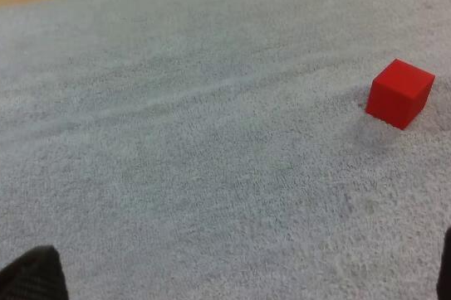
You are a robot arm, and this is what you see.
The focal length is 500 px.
Operator: Jaw opening for the red cube at x=398, y=93? Answer in centimetres.
Robot: about 5.4 centimetres
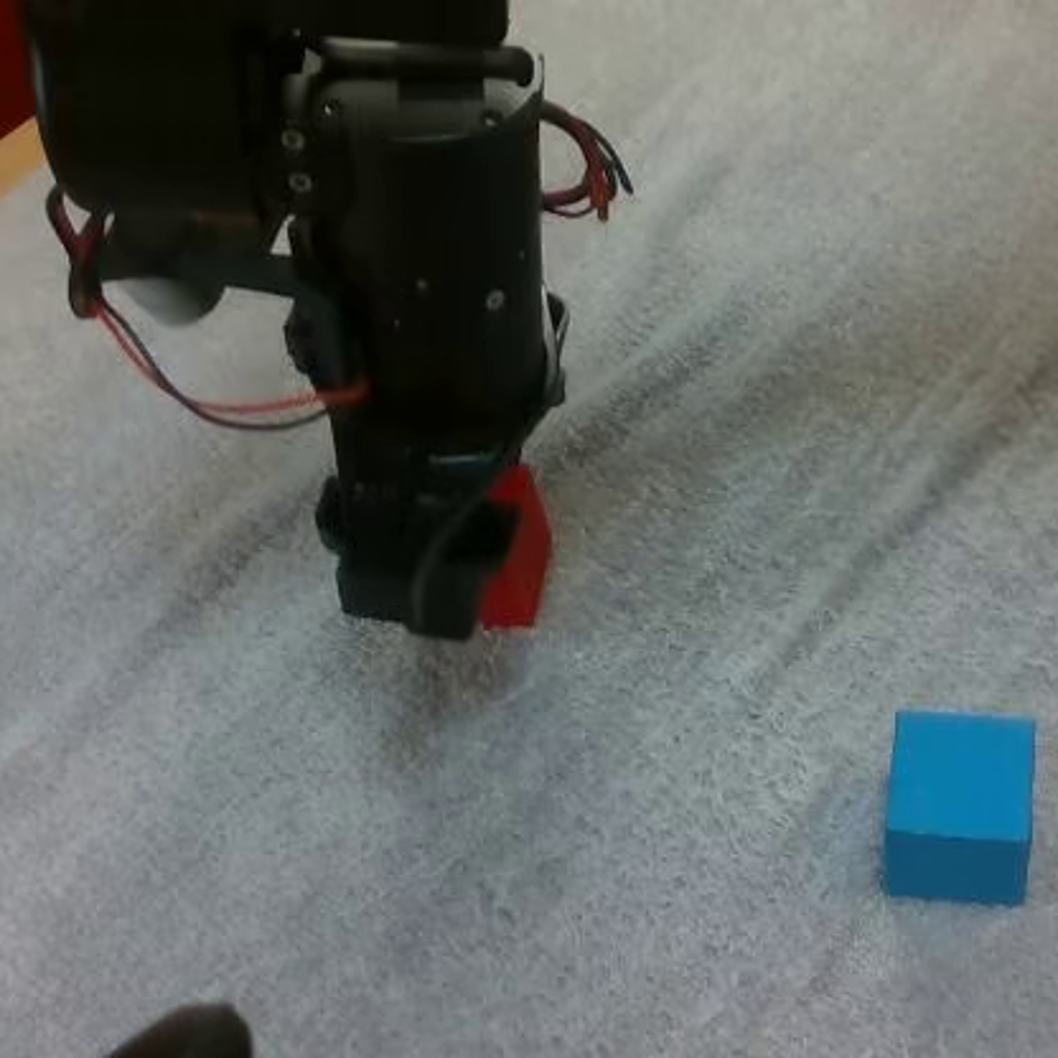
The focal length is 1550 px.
Operator: Jaw opening for the blue cube at x=962, y=804? Answer in centimetres.
Robot: about 3.9 centimetres
